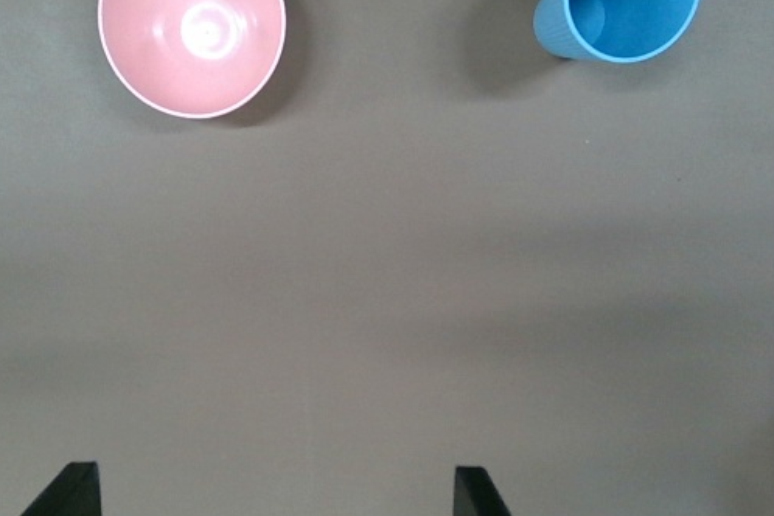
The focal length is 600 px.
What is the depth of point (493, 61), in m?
0.476
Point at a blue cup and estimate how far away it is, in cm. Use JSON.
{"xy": [620, 5], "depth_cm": 44.2}
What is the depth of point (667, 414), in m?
0.536
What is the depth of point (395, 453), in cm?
55.3
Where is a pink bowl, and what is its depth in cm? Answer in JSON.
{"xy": [191, 20], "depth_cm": 46.8}
